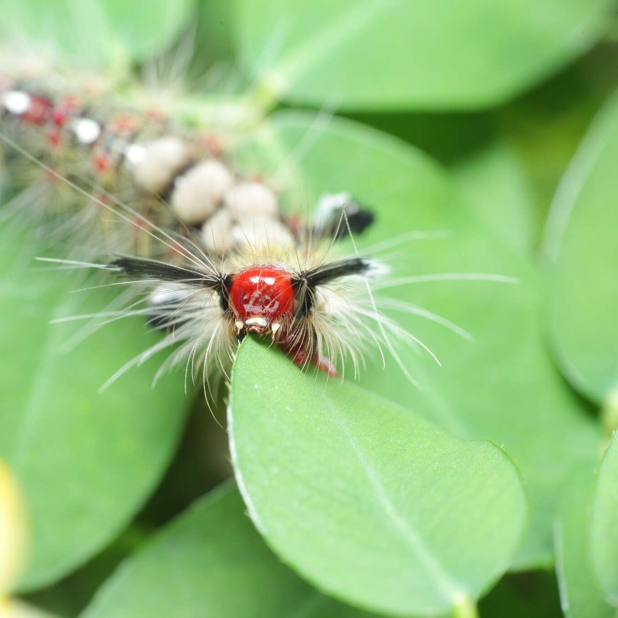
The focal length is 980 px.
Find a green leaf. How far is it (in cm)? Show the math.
Location: (488, 312)
Endpoints: (339, 120), (547, 564)
Size in the image = sqrt((547 - 339)^2 + (564 - 120)^2) = 490 px
Physical size ≈ 2.4 cm
Distance = focal length * physical size / size in the image = 980 * 2.4 / 490 = 4.8 cm
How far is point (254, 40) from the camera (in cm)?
5.9
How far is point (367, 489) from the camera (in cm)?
3.6
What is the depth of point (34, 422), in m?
0.049
